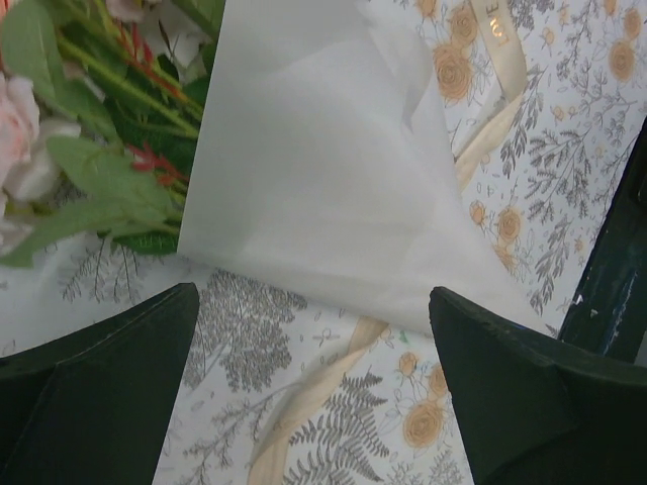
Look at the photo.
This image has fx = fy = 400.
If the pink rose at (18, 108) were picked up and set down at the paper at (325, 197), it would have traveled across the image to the right.
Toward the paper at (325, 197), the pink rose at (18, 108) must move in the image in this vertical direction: down.
